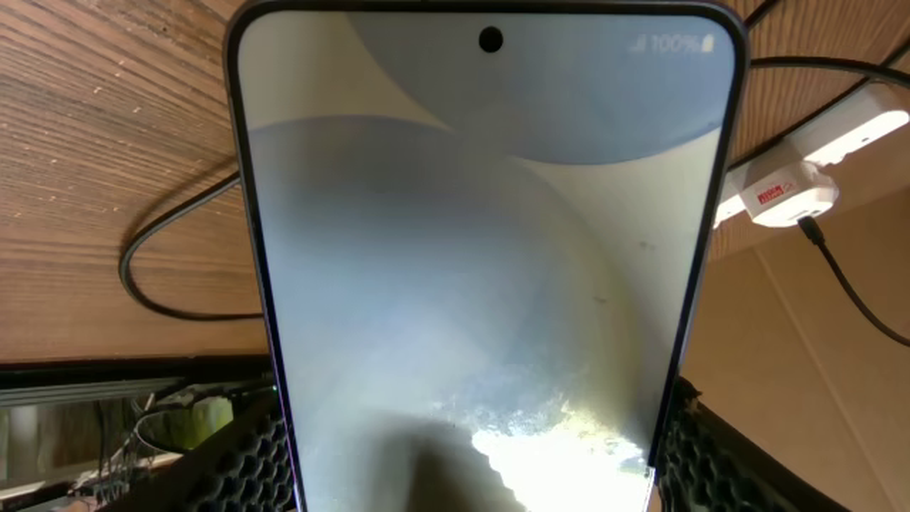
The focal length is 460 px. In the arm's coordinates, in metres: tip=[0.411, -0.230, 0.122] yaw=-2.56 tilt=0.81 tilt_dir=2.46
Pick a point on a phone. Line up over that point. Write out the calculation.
Phone: at (485, 141)
Spot straight below the gripper: (451, 420)
Offset right in the image ≈ 0.016 m
Offset up in the image ≈ 0.043 m
Image right, in the arm's axes = (cos(yaw), sin(yaw)) = (cos(-2.56), sin(-2.56)) = (-0.836, -0.549)
Image up, in the arm's axes = (-sin(yaw), cos(yaw)) = (0.549, -0.836)
Move = offset right × image right + offset up × image up = 0.016 × (-0.836, -0.549) + 0.043 × (0.549, -0.836) = (0.010, -0.045) m
New position = tip + move = (0.411, -0.230) + (0.010, -0.045) = (0.421, -0.275) m
Distance to move = √(0.010² + (-0.045)²) = 0.046 m
Lined up already (within 0.02 m)? 0.046 ≥ 0.02, so no
